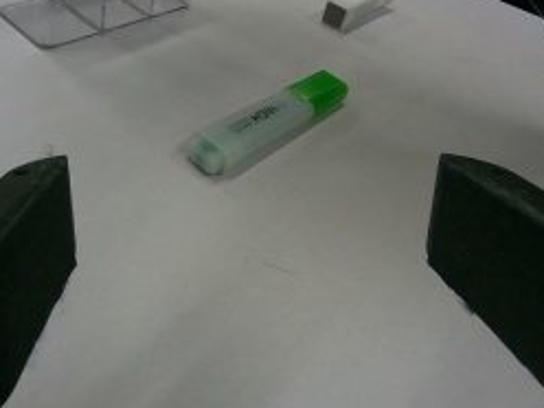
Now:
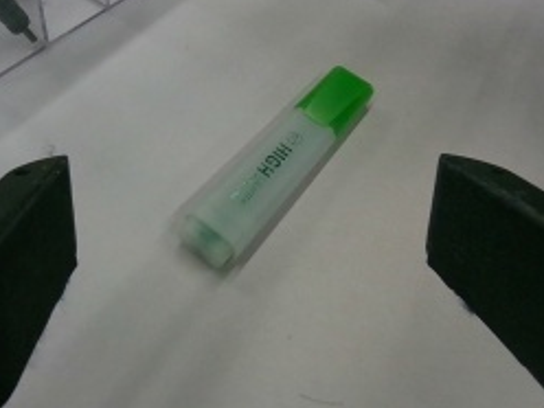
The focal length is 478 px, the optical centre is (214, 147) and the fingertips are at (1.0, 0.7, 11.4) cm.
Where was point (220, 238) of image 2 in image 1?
[216, 149]
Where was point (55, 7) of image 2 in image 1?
[113, 11]
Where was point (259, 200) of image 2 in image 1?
[248, 134]
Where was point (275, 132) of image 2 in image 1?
[267, 100]
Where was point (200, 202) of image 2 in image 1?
[204, 128]
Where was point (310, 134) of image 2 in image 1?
[294, 104]
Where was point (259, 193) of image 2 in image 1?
[248, 130]
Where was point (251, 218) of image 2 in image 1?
[242, 143]
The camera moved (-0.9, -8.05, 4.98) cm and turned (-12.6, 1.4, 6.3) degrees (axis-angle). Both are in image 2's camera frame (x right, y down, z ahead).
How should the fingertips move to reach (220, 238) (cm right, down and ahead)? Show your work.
In image 1: (216, 149)
Lens distortion: small
With the camera's turn undone = (216, 149) rotated by (12.6, -1.4, -6.3) degrees = (199, 43)
Parallax in y = 43 - 238 = -195 px
Pixels from centre = 43 - 147 = -104 px
Depth = (focal length * move down - pixels from centre * move ahead) / parallax = (478 * (-8.05) - (-104) * 4.98) / (-195) = (-3847.9 - (-517.92)) / (-195) = -3329.98 / (-195) = 17.1 cm
Right of the camera = (x - centre x) * depth / focal length = (220 - 214) * 17.1 / 478 = 0.2 cm
Down from the camera = (y - centre y) * depth / focal length = (238 - 147) * 17.1 / 478 = 3.3 cm
Offset = (right, down, depth) - fingertips = (0.2, 3.3, 17.1) - (1.0, 0.7, 11.4) = (-0.8, 2.6, 5.7) cm
If I closed now, would that point be between the fingertips? no
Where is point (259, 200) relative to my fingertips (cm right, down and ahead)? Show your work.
In image 1: (248, 134)
Lens distortion: small
With the camera's turn undone = (248, 134) rotated by (12.6, -1.4, -6.3) degrees = (230, 24)
Parallax in y = 24 - 200 = -176 px
Pixels from centre = 24 - 147 = -123 px
Depth = (focal length * move down - pixels from centre * move ahead) / parallax = (478 * (-8.05) - (-123) * 4.98) / (-176) = (-3847.9 - (-612.54)) / (-176) = -3235.36 / (-176) = 18.4 cm
Right of the camera = (x - centre x) * depth / focal length = (259 - 214) * 18.4 / 478 = 1.7 cm
Down from the camera = (y - centre y) * depth / focal length = (200 - 147) * 18.4 / 478 = 2.0 cm
Offset = (right, down, depth) - fingertips = (1.7, 2.0, 18.4) - (1.0, 0.7, 11.4) = (0.7, 1.3, 7.0) cm
If I closed now, would that point be between the fingertips? no
